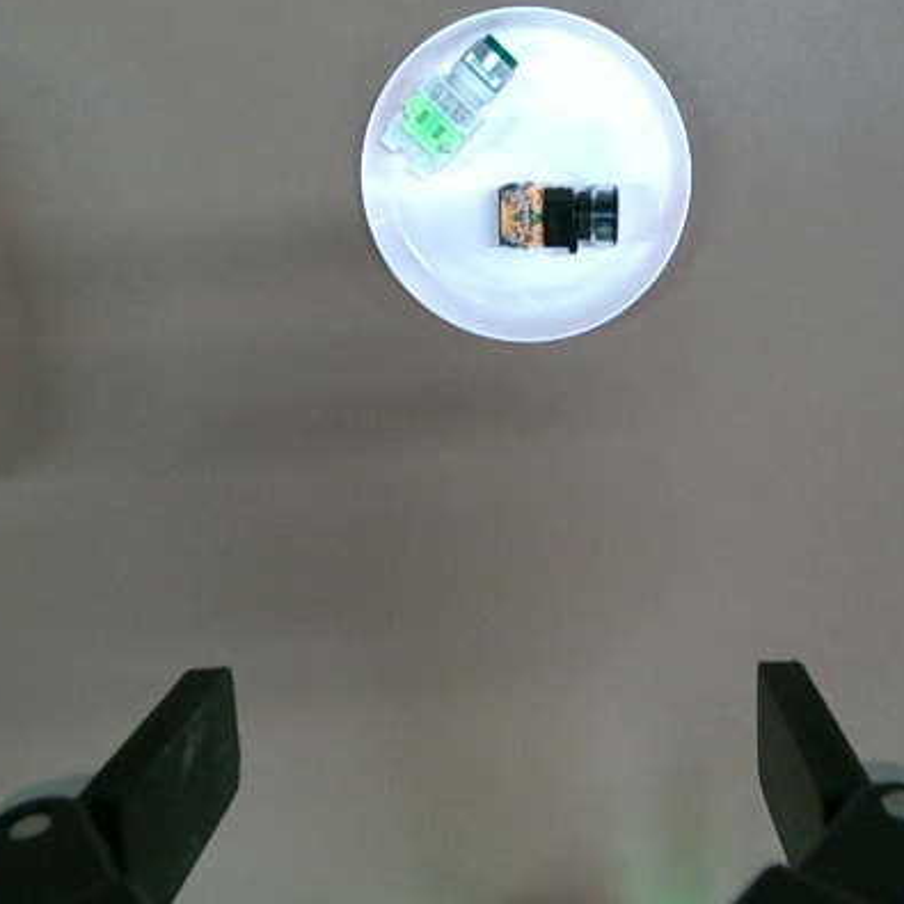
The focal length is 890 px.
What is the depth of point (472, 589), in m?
0.582
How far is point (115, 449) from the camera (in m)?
0.559
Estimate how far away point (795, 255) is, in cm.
52.2
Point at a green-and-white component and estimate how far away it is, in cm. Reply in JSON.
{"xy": [440, 115], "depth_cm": 47.4}
